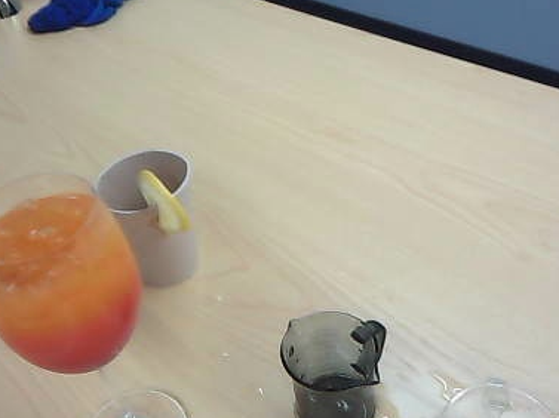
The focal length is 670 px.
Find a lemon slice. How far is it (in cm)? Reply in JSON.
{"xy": [174, 220], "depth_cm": 48.5}
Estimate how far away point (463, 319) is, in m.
0.485
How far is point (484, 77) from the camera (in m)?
0.721
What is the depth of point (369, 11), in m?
2.263
